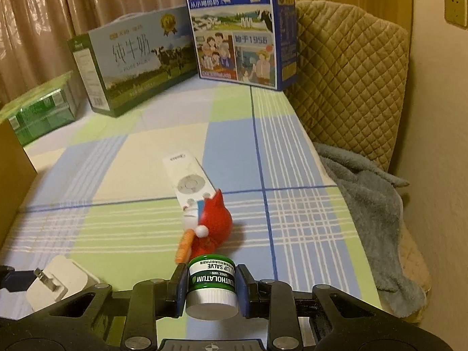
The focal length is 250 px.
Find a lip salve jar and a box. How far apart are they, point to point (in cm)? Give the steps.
Lip salve jar: pixel (211, 300), depth ≈ 11.5 cm
Box: pixel (242, 18), depth ≈ 38.8 cm
Gap in the image plane ≈ 42.2 cm
Depth gap = 38.8 − 11.5 = 27.3 cm
Total distance = √(gap in the image plane² + depth gap²) = √(42.2² + 27.3²) = 50.3 cm
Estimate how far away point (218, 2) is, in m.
0.388
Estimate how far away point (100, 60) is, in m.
0.394
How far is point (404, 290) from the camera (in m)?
0.412
